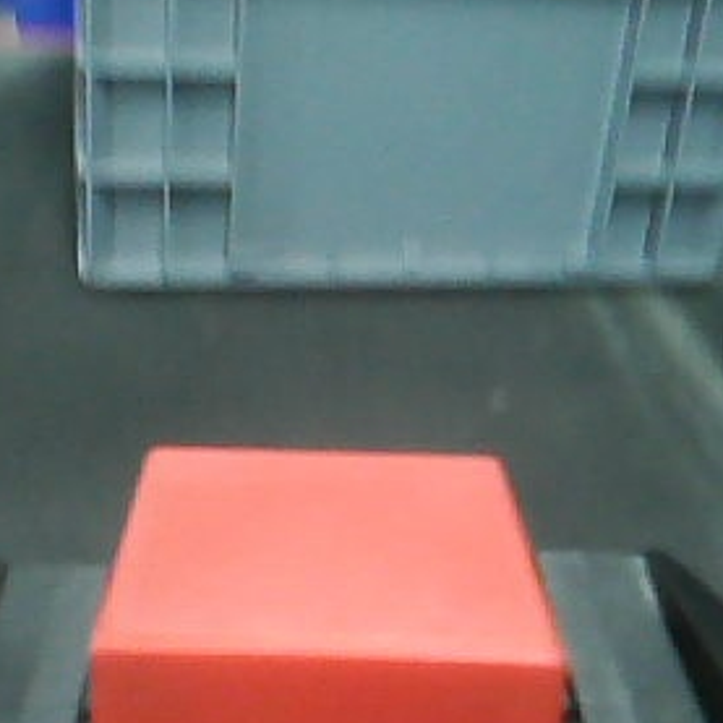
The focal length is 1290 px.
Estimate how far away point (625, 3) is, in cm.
73.9
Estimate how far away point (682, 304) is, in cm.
79.3
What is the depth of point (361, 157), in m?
0.75
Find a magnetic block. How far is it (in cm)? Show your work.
Location: (332, 661)
Opposite edges: (92, 704), (562, 704)
Size in pixels = 562 - 92 = 470 px
Real size: about 3.2 cm
Distance from the camera = focal length * real size / size in pixels = 1290 * 3.2 / 470 = 8.8 cm
